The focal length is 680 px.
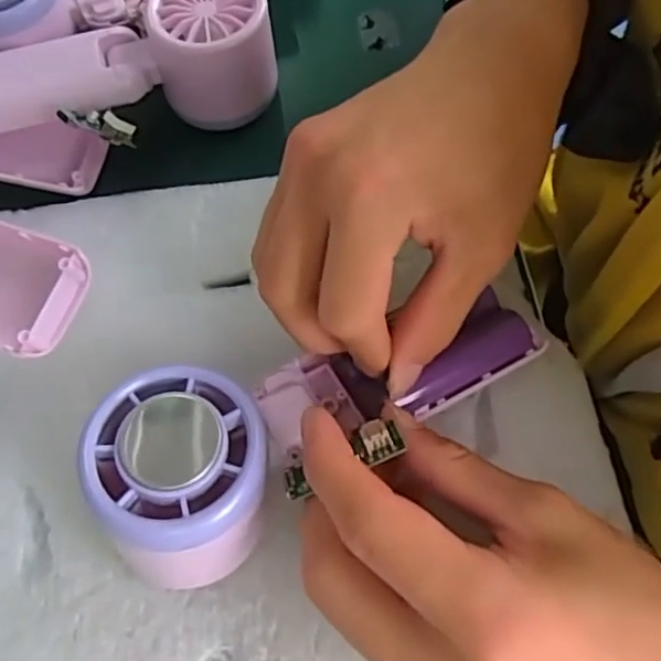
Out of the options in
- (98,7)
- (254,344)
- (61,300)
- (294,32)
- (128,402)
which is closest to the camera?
(128,402)

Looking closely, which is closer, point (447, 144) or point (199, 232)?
point (447, 144)

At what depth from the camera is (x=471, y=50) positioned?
0.692 ft

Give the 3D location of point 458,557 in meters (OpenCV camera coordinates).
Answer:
(0.031, 0.054, 0.171)

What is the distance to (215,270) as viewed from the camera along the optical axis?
0.939 feet

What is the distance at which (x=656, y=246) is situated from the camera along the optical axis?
0.760 ft

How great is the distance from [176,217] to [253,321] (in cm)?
6.0

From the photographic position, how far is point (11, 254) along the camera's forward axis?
24.8cm

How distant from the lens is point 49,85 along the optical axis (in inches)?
11.32

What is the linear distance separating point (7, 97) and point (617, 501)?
295 mm

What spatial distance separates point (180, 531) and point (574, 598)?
0.102 m

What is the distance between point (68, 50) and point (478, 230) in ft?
0.687

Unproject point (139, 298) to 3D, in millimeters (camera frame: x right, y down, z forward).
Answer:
(-80, -14, 280)

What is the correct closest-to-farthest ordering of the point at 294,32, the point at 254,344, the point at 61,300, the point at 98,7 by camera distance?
the point at 61,300, the point at 254,344, the point at 98,7, the point at 294,32

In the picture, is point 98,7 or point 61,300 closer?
point 61,300

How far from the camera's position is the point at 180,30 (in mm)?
279

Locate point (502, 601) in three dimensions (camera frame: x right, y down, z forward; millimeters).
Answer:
(39, 62, 166)

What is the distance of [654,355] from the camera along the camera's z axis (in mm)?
268

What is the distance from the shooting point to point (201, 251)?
28.8 cm

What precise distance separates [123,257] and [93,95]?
76mm

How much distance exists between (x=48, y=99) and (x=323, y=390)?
0.180 m

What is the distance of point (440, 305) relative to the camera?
0.704 ft
